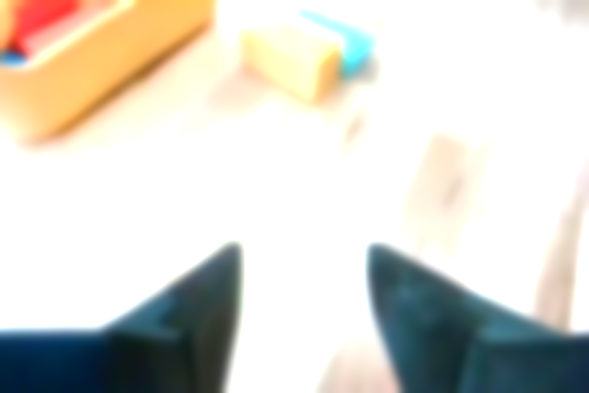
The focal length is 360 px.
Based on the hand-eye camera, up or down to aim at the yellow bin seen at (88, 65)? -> Up
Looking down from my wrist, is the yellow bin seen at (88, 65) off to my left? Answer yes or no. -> Yes
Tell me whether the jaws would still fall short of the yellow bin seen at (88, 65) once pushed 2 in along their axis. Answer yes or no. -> Yes
